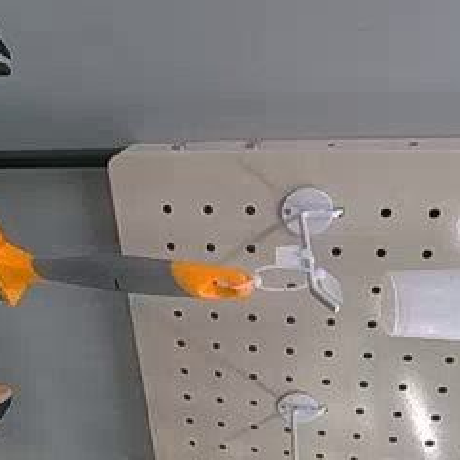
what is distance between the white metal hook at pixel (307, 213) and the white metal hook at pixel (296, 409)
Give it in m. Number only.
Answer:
0.173
